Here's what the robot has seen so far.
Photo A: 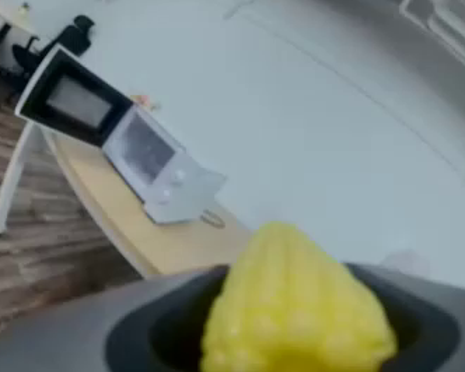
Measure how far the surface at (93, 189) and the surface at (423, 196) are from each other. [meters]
Straight line: 1.95 m.
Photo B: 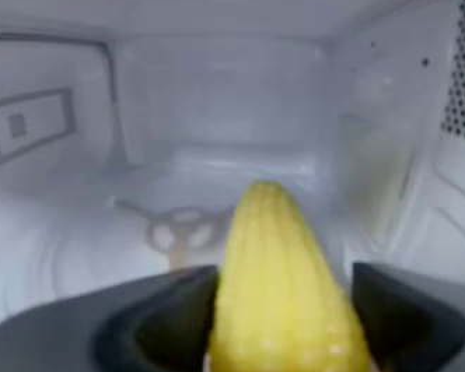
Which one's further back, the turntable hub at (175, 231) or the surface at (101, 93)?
The surface at (101, 93) is deeper.
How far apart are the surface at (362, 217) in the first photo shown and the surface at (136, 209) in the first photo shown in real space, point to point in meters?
roughly 1.37 m
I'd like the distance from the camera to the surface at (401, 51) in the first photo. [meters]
I'd say 1.28 m.
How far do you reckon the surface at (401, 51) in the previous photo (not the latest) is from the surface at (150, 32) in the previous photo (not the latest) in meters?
Looks like 2.40 m.
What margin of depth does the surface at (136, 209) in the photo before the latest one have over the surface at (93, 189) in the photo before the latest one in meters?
My estimate is 0.09 m.
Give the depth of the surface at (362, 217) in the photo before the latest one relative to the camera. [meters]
Its depth is about 1.31 m.
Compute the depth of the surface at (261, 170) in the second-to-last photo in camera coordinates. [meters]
Around 1.47 m.
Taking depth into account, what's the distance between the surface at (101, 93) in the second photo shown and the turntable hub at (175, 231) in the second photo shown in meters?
About 0.20 m apart.
